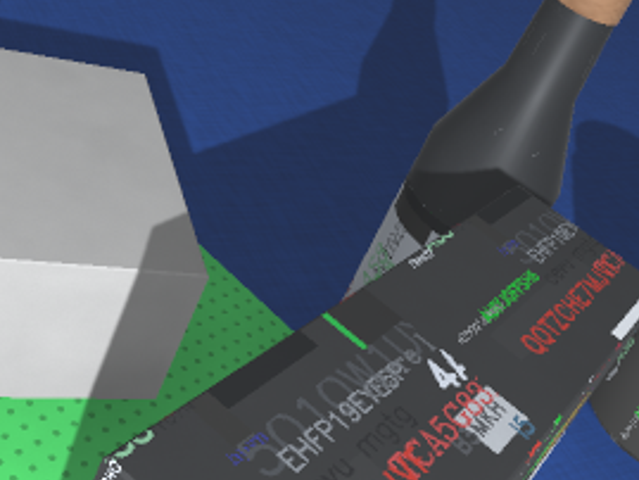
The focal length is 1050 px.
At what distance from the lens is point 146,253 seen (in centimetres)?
41.1

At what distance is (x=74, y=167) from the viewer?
1.430 feet

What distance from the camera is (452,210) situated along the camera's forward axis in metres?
0.419

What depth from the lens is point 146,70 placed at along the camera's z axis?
2.176 feet

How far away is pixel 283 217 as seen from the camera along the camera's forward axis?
595mm

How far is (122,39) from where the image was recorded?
682 millimetres

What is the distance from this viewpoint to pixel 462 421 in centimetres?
25.9

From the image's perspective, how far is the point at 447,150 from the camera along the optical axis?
417mm
